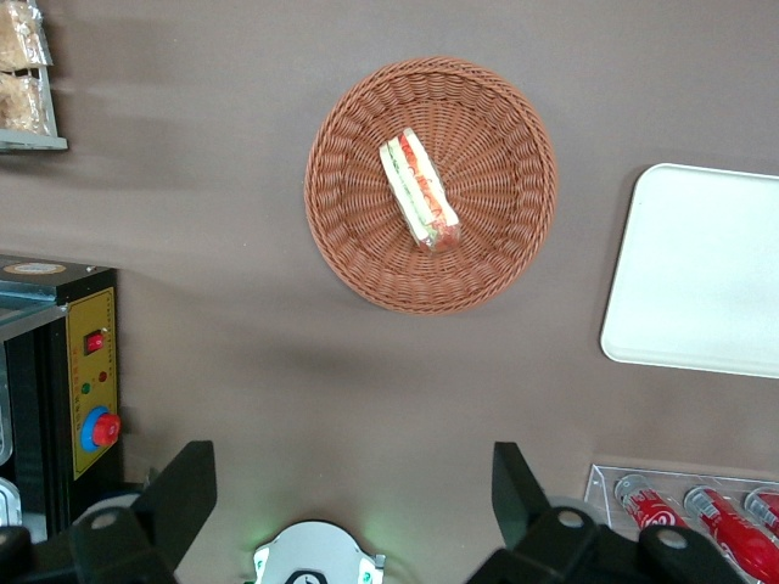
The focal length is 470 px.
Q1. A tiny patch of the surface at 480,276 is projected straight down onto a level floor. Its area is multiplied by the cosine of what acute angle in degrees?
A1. roughly 46 deg

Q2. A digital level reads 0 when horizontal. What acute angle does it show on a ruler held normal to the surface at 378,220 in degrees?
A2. roughly 89 deg

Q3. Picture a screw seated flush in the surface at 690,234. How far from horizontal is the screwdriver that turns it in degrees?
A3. roughly 90 deg

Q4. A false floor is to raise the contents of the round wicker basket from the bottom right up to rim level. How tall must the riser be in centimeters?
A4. roughly 4.2 centimetres

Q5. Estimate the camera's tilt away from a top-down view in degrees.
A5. roughly 13 deg

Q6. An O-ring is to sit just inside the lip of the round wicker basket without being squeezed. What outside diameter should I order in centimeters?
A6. roughly 27.6 centimetres

